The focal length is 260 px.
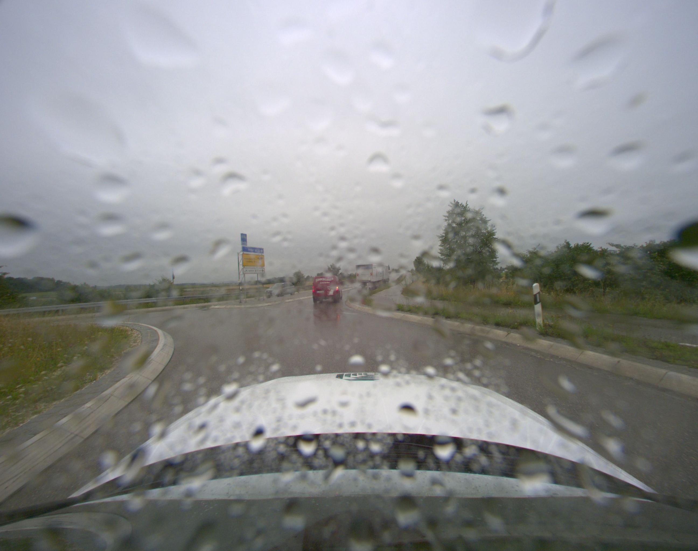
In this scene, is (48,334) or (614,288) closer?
(48,334)

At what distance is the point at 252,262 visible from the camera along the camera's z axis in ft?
67.7

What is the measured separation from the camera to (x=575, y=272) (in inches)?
504

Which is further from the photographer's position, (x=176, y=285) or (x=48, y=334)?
(x=176, y=285)

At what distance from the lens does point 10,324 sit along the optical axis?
7.46m

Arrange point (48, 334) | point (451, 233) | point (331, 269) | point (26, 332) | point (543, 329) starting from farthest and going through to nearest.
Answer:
point (331, 269) > point (451, 233) > point (48, 334) > point (26, 332) > point (543, 329)

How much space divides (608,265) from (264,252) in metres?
21.3

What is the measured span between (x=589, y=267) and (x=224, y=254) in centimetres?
2206

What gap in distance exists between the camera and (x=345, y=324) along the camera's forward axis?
337 inches

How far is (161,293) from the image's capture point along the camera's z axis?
85.8 feet

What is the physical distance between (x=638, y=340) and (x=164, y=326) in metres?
13.5

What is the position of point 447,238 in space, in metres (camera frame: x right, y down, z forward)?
(6.30, -2.36, 17.63)

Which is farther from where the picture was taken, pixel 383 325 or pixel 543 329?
pixel 383 325

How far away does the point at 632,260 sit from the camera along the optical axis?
1159cm

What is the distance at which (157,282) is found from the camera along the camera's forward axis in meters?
27.0

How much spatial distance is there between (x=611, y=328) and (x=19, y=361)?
10.4 m

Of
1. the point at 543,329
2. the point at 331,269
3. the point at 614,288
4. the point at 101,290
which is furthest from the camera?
the point at 331,269

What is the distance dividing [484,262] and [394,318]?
9.54 meters

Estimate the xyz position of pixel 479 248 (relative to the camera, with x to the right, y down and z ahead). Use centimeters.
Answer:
(812, -165, 1691)

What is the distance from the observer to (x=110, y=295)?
25.8 metres

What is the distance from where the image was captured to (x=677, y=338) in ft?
15.1

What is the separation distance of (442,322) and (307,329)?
4090 millimetres

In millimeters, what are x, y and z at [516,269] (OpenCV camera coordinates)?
(11639, -332, 18673)
